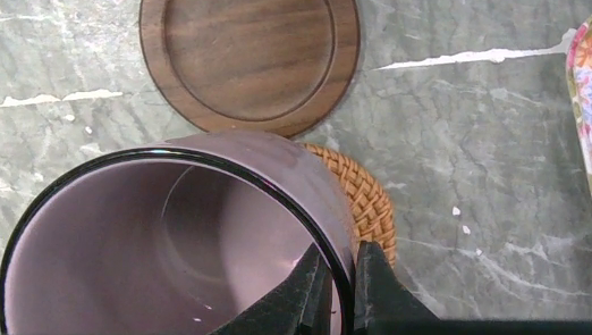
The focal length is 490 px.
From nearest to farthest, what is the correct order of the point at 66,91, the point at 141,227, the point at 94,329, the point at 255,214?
1. the point at 94,329
2. the point at 141,227
3. the point at 255,214
4. the point at 66,91

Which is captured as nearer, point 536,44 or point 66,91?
point 536,44

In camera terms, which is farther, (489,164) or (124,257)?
(489,164)

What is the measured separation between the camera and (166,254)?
0.617 feet

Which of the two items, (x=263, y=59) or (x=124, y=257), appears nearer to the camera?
(x=124, y=257)

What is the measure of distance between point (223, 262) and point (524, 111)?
14.6cm

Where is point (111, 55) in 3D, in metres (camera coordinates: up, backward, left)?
(0.047, -0.223, 0.077)

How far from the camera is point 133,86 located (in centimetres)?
22.5

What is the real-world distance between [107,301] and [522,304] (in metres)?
0.187

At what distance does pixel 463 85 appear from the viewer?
0.694ft

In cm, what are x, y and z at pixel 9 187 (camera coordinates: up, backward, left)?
(-1.0, -24.0, 12.7)

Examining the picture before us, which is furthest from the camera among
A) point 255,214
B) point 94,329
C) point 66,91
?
point 66,91

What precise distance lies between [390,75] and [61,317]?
151 millimetres

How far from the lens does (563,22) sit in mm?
202

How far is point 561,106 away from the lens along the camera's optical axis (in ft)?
0.687

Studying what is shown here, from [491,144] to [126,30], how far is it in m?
0.166

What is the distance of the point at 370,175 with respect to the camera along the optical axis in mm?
220

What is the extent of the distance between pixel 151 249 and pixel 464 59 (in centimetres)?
14.8

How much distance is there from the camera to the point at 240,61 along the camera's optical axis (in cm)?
21.3

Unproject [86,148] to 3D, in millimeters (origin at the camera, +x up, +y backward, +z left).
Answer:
(8, -233, 91)

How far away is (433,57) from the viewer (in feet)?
0.690

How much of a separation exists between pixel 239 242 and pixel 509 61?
13.9 cm

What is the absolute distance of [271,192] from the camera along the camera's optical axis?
12.1 cm
